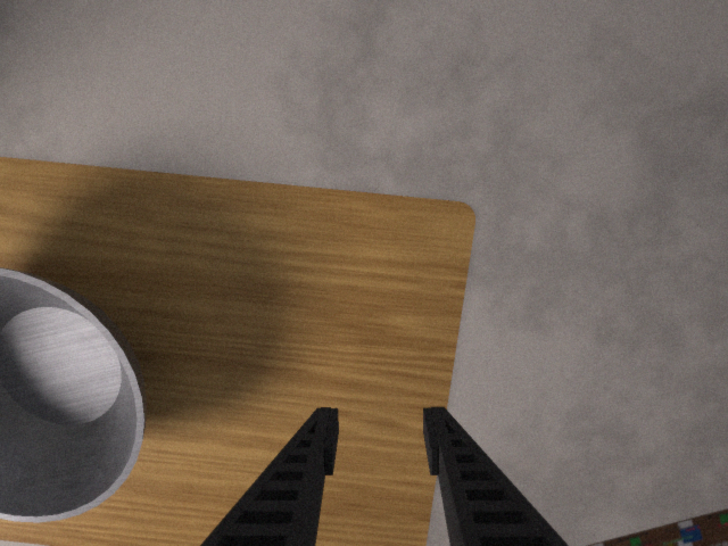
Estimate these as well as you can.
### The point at (524, 134) or the bowl @ (63, 402), which one's closer?
1: the point at (524, 134)
2: the bowl @ (63, 402)
1

### The bowl @ (63, 402) from the point at (473, 225), distance?
1: 21.1 cm
2: 35.2 cm
3: 58.5 cm
1

### How far into the scene is the point at (697, 224), counting from the camera?
1: 82.1 cm
2: 19.8 cm
3: 9.8 cm
4: 40.4 cm
2

### How much farther than the point at (718, 33) is the point at (139, 356) from the camera?
1: 7.8 cm
2: 4.3 cm
2

### how far is it the point at (697, 224) to the point at (718, 33)
1: 16.1 cm
2: 7.4 cm
2

### How far back from the lens is the point at (473, 225)?
1: 20.2 cm
2: 13.4 cm
1

### How far from the camera would you say the point at (147, 36) is?
1: 18.9 cm
2: 11.1 cm
3: 6.5 cm
4: 3.8 cm
1

### the depth at the point at (323, 526)?
1: 24.3 cm
2: 48.1 cm
1

